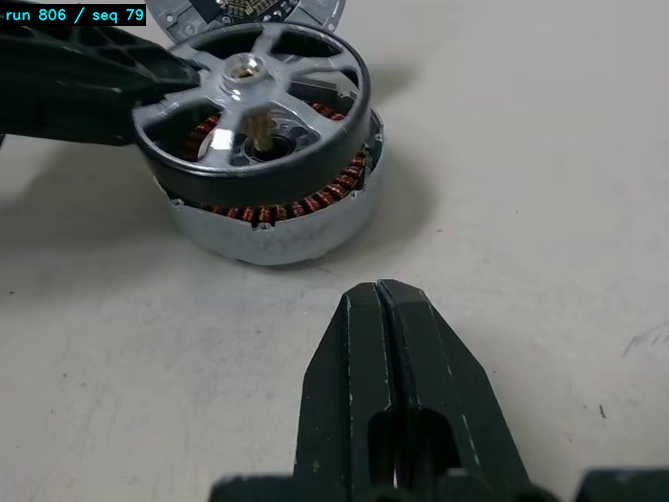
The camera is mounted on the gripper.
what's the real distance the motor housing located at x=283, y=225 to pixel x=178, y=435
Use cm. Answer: 7.2
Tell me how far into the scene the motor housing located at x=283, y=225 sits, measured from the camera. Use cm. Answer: 13.6
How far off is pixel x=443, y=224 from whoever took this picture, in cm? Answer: 16.8
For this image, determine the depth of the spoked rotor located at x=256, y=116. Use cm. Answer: 13.0
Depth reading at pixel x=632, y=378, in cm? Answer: 13.2
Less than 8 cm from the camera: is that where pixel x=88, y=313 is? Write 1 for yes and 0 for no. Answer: 0
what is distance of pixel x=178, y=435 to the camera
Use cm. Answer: 12.4
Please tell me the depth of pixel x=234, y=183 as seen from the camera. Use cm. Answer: 12.2
